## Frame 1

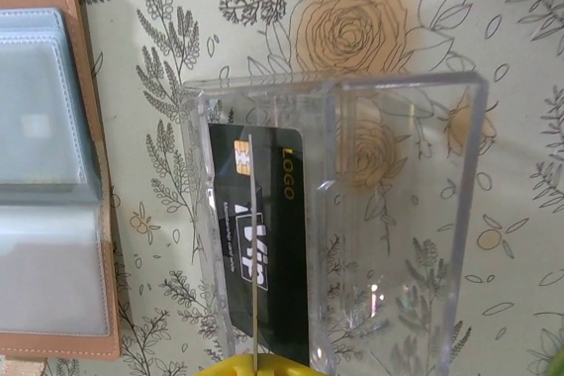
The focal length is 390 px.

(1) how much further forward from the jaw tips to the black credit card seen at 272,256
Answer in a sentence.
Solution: Only counting the approach direction, the black credit card seen at 272,256 is forward of the fingertip plane by 1.7 inches.
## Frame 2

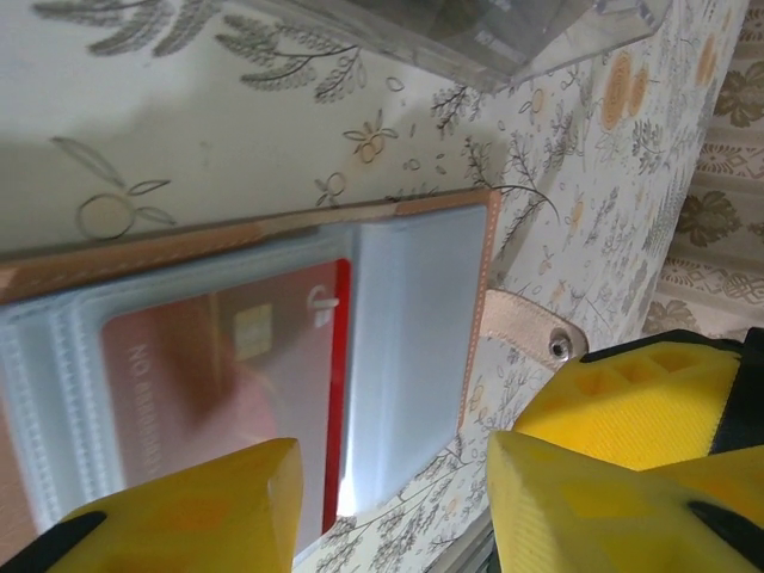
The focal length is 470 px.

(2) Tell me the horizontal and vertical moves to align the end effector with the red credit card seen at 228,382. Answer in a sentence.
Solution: For the TCP to aim directly at the red credit card seen at 228,382, the required in-plane correction is 1.3 inches to the left and 0.6 inches up.
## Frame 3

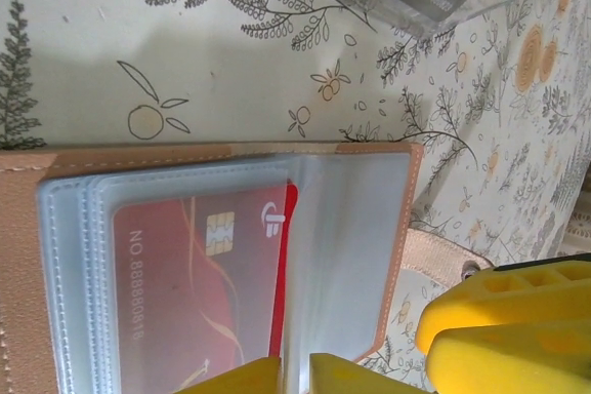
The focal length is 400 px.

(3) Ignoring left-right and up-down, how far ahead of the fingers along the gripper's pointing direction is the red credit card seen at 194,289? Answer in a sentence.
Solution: The remaining forward travel before the fingers are even with the red credit card seen at 194,289 is 0.6 inches.
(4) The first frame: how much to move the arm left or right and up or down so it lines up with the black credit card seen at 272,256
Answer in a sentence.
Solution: The gripper is lined up with the black credit card seen at 272,256 once it moves 0.3 inches to the right and 0.3 inches up.
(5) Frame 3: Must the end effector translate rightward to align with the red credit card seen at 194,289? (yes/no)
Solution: No.
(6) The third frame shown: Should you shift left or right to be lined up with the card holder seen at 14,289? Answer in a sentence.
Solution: With the gripper as reference, the card holder seen at 14,289 sits to the left.
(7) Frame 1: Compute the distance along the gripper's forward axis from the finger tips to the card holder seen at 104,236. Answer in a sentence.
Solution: Counting only the direction the gripper points, the card holder seen at 104,236 is ahead of the jaw tips by 3.1 inches.
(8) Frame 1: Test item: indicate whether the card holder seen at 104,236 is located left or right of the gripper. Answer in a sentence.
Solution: Horizontally, the card holder seen at 104,236 is offset from the gripper to the left.
